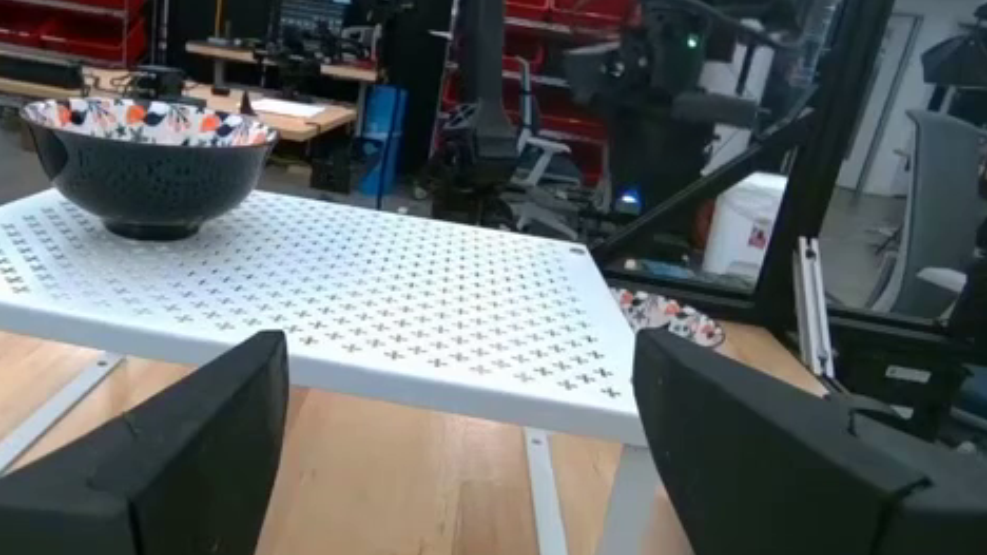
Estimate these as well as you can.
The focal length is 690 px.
Vertical direction in the photo, the bowl @ (155, 163) to the white perforated board @ (439, 315): down.
To place the bowl @ (155, 163) at the white perforated board @ (439, 315), the robot would have to move it horizontally to the right in the image.
